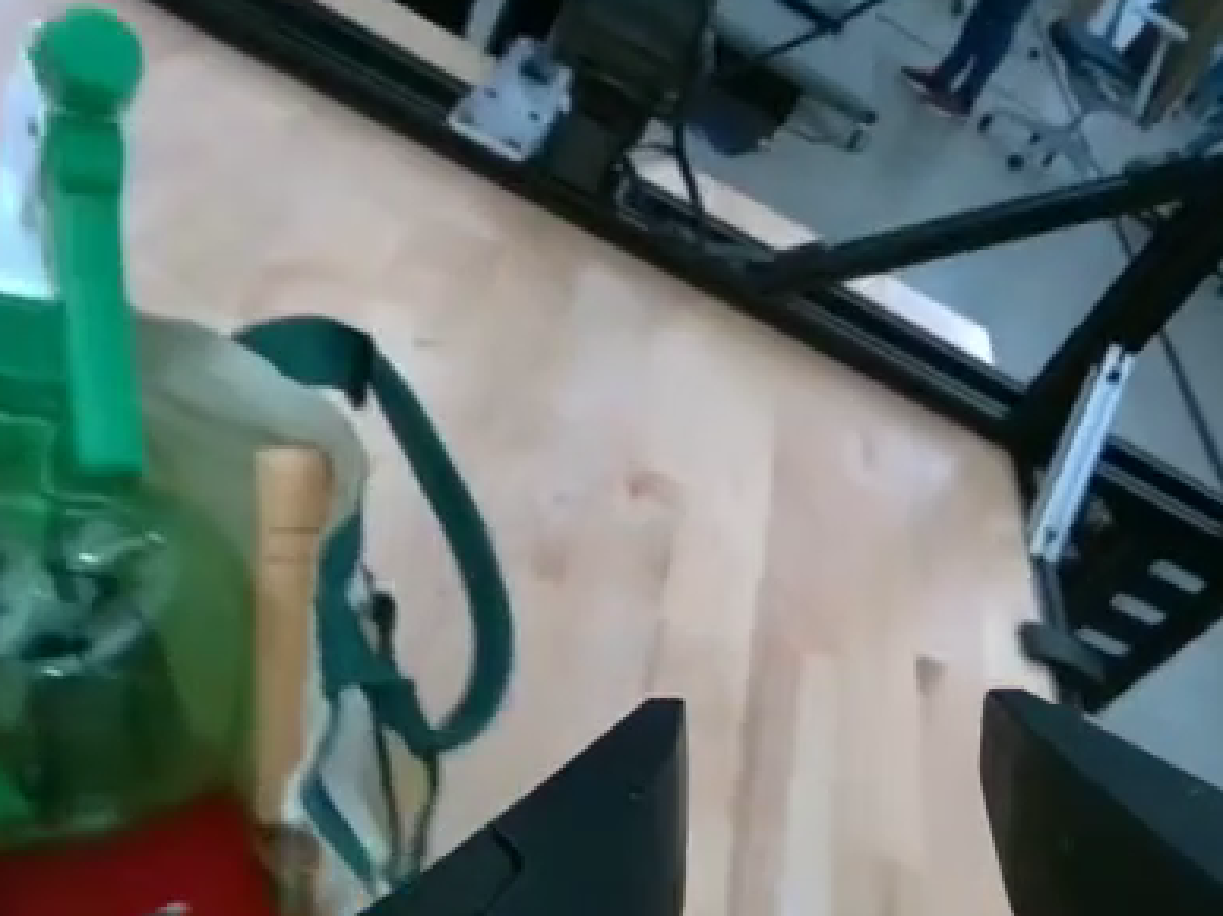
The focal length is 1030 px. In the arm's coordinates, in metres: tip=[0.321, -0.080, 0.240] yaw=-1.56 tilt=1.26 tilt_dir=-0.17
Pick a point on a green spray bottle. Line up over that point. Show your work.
Green spray bottle: at (55, 573)
Going straight down, the gripper lands: below the picture
Error right in the picture: about -0.108 m
Error up in the picture: about 0.090 m
Picture right, in the arm's axes = (cos(yaw), sin(yaw)) = (cos(-1.56), sin(-1.56)) = (0.011, -1.000)
Picture up, in the arm's axes = (-sin(yaw), cos(yaw)) = (1.000, 0.011)
Move = error right * picture right + error up * picture up = -0.108 * (0.011, -1.000) + 0.090 * (1.000, 0.011) = (0.089, 0.109) m
New position = tip + move = (0.321, -0.080) + (0.089, 0.109) = (0.410, 0.029) m
Distance to move = sqrt(0.089^2 + 0.109^2) = 0.141 m
Lined up before moving (within 0.02 m)? 0.141 >= 0.02, so no
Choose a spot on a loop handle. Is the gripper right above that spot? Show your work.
Loop handle: at (425, 573)
Going straight down, the gripper lands: below the picture
Error right in the picture: about -0.026 m
Error up in the picture: about 0.238 m
Picture right, in the arm's axes = (cos(yaw), sin(yaw)) = (cos(-1.56), sin(-1.56)) = (0.011, -1.000)
Picture up, in the arm's axes = (-sin(yaw), cos(yaw)) = (1.000, 0.011)
Move = error right * picture right + error up * picture up = -0.026 * (0.011, -1.000) + 0.238 * (1.000, 0.011) = (0.238, 0.029) m
New position = tip + move = (0.321, -0.080) + (0.238, 0.029) = (0.559, -0.051) m
Distance to move = sqrt(0.238^2 + 0.029^2) = 0.240 m
Lined up (within 0.02 m)? 0.240 >= 0.02, so no
